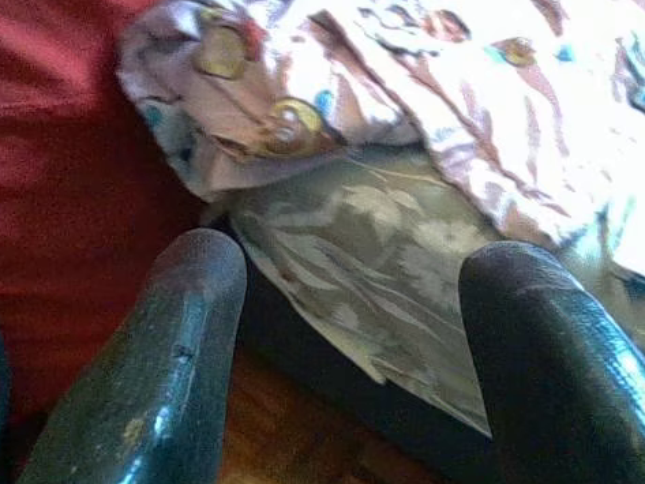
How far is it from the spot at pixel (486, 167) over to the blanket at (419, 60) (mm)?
Roughly 152 millimeters

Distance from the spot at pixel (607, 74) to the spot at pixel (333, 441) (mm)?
Roughly 623 millimeters

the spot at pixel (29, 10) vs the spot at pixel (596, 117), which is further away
The spot at pixel (596, 117)

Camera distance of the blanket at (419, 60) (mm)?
Roughly 622 millimeters

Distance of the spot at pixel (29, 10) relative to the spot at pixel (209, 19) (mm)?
Roughly 198 millimeters

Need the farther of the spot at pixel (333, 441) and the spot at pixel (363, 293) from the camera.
The spot at pixel (333, 441)

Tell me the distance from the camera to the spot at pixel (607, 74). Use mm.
Roughly 691 millimeters

